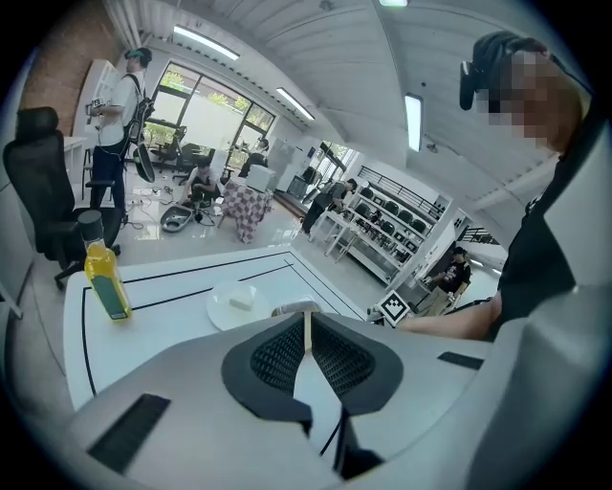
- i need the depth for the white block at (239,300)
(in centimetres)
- about 33.0 cm
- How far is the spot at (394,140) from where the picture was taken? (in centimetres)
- about 254.8 cm
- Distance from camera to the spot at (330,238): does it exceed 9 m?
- no
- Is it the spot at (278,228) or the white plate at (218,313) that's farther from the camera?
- the spot at (278,228)
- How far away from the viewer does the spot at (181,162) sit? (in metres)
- about 2.307 m
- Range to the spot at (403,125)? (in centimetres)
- about 191.0 cm
